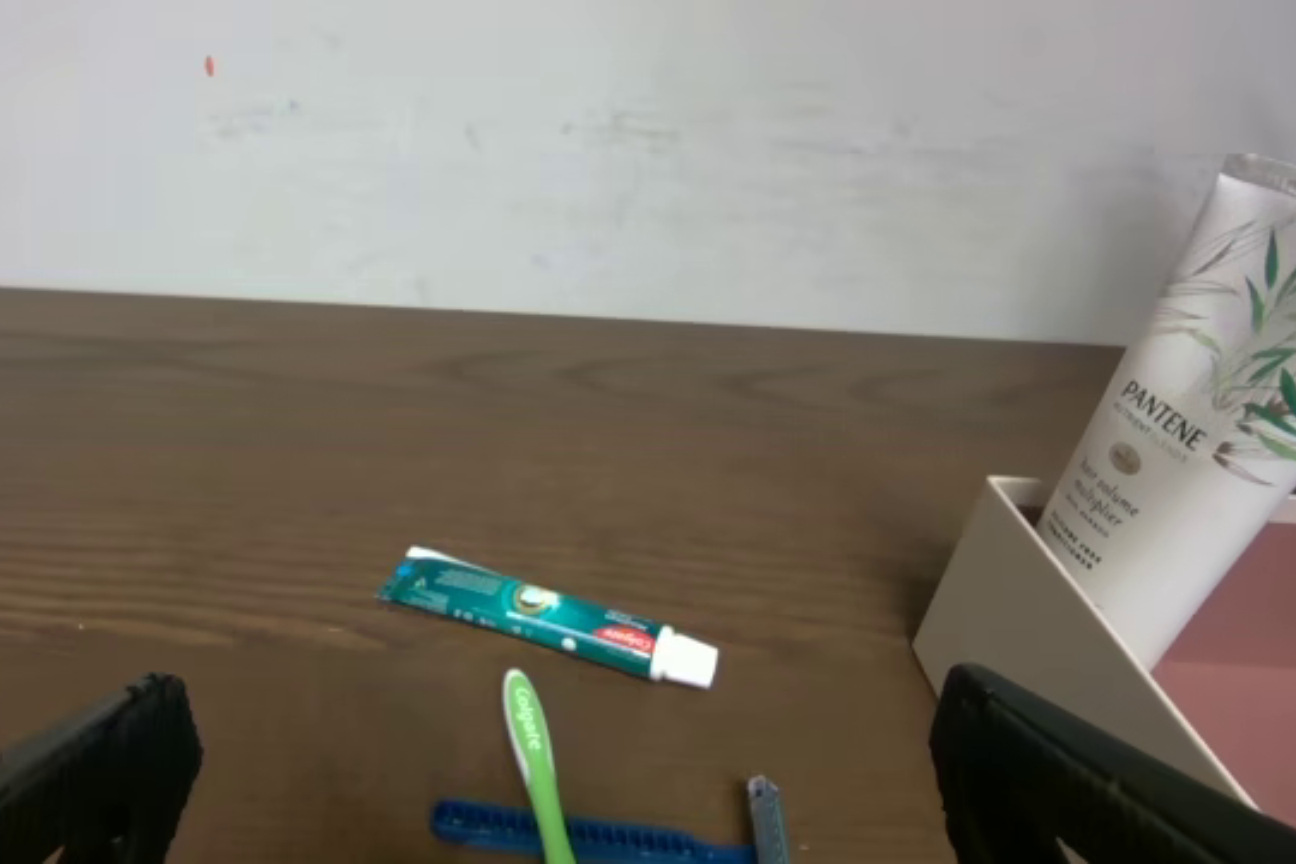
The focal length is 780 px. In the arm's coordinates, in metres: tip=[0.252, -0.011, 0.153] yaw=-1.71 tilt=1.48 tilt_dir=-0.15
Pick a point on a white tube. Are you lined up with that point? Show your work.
White tube: pixel (1189, 464)
Going straight down, the gripper lands: below the image
Error right in the image ~ 0.190 m
Error up in the image ~ 0.123 m
Image right, in the arm's axes = (cos(yaw), sin(yaw)) = (cos(-1.71), sin(-1.71)) = (-0.139, -0.990)
Image up, in the arm's axes = (-sin(yaw), cos(yaw)) = (0.990, -0.139)
Move = error right * image right + error up * image up = 0.190 * (-0.139, -0.990) + 0.123 * (0.990, -0.139) = (0.095, -0.205) m
New position = tip + move = (0.252, -0.011) + (0.095, -0.205) = (0.347, -0.216) m
Length of the move = sqrt(0.095**2 + (-0.205)**2) = 0.226 m
Lined up (within 0.02 m)? 0.226 >= 0.02, so no
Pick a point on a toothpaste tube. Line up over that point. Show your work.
Toothpaste tube: pixel (440, 586)
Going straight down, the gripper lands: below the image
Error right in the image ~ -0.030 m
Error up in the image ~ 0.189 m
Image right, in the arm's axes = (cos(yaw), sin(yaw)) = (cos(-1.71), sin(-1.71)) = (-0.139, -0.990)
Image up, in the arm's axes = (-sin(yaw), cos(yaw)) = (0.990, -0.139)
Move = error right * image right + error up * image up = -0.030 * (-0.139, -0.990) + 0.189 * (0.990, -0.139) = (0.191, 0.003) m
New position = tip + move = (0.252, -0.011) + (0.191, 0.003) = (0.443, -0.008) m
Length of the move = sqrt(0.191**2 + 0.003**2) = 0.191 m
Lined up before moving (within 0.02 m)? 0.191 >= 0.02, so no
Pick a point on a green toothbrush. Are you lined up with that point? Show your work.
Green toothbrush: pixel (522, 704)
Going straight down, the gripper lands: below the image
Error right in the image ~ 0.006 m
Error up in the image ~ 0.124 m
Image right, in the arm's axes = (cos(yaw), sin(yaw)) = (cos(-1.71), sin(-1.71)) = (-0.139, -0.990)
Image up, in the arm's axes = (-sin(yaw), cos(yaw)) = (0.990, -0.139)
Move = error right * image right + error up * image up = 0.006 * (-0.139, -0.990) + 0.124 * (0.990, -0.139) = (0.122, -0.023) m
New position = tip + move = (0.252, -0.011) + (0.122, -0.023) = (0.374, -0.034) m
Length of the move = sqrt(0.122**2 + (-0.023)**2) = 0.124 m
Lined up (within 0.02 m)? 0.124 >= 0.02, so no
